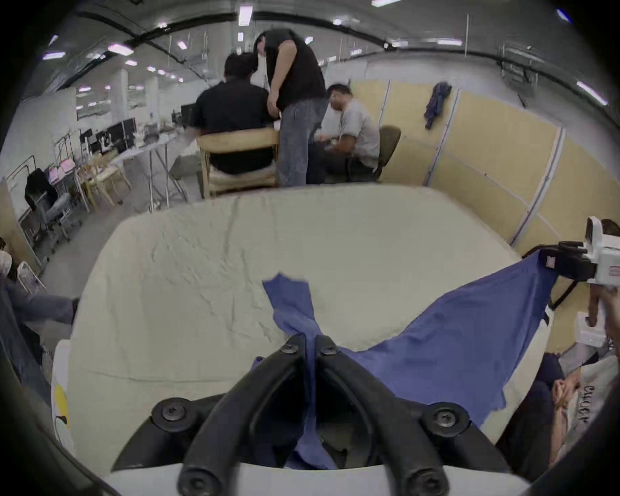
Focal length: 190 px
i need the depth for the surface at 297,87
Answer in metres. 0.776 metres.
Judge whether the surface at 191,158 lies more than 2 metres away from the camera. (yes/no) No.
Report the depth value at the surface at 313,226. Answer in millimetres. 664 millimetres.
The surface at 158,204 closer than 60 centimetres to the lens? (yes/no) No.
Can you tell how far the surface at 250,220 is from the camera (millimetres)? 661 millimetres.
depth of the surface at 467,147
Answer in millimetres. 1087 millimetres.
